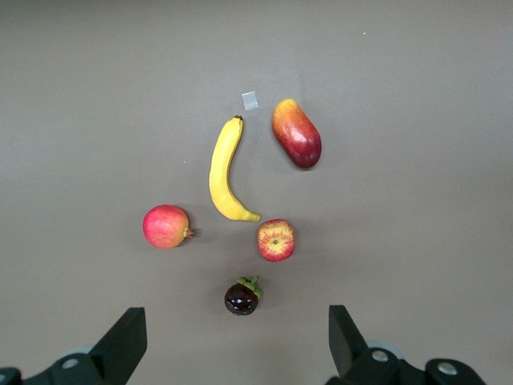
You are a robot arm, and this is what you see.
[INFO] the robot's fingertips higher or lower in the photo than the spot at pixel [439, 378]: higher
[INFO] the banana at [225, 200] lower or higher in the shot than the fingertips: higher
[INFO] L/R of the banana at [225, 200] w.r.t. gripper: left
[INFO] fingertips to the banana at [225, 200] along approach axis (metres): 0.39
